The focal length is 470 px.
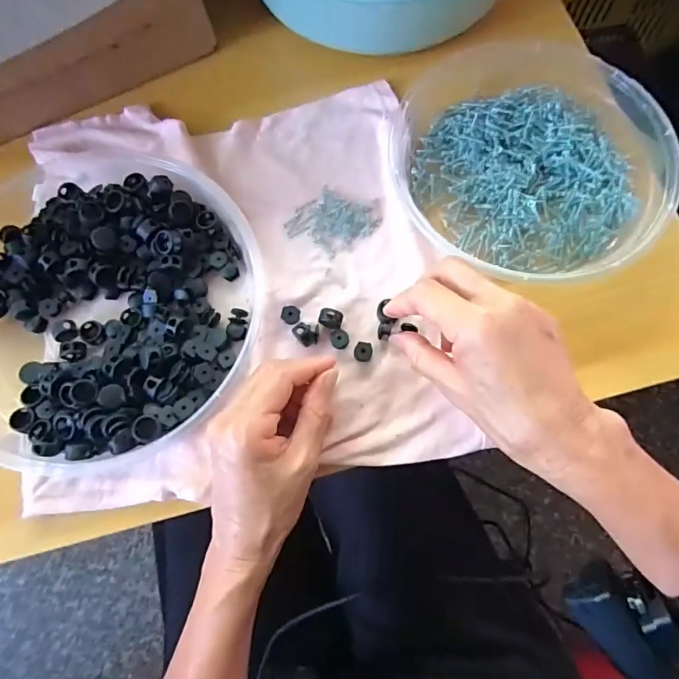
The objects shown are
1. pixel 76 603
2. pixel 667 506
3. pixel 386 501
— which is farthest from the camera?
pixel 76 603

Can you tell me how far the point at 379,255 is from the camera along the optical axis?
367mm

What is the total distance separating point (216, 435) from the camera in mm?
276

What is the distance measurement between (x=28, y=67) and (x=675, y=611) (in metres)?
0.557

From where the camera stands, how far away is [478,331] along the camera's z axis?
25.0cm

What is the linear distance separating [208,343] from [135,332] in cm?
5.9

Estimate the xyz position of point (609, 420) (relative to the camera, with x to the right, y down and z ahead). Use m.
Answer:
(0.143, 0.043, 0.252)

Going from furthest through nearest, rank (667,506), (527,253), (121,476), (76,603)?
(76,603)
(527,253)
(121,476)
(667,506)

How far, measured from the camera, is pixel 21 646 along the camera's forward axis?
0.762 meters

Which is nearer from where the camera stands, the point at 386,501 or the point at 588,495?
the point at 588,495

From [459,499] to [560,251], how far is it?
0.771ft

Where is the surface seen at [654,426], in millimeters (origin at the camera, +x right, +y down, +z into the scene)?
(564, 157, 850)

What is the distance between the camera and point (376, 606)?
0.408 meters

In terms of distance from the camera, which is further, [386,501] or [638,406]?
[638,406]

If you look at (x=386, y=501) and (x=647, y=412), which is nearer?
(x=386, y=501)

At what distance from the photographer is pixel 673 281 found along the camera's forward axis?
347 millimetres

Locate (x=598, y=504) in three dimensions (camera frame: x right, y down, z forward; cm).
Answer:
(13.1, 8.4, 24.0)

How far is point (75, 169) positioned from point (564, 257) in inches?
15.62

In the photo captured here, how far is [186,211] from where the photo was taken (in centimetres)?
35.8

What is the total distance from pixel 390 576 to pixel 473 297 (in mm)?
275

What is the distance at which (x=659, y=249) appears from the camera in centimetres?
35.4

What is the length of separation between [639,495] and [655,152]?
0.263 m

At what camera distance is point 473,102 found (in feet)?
1.269
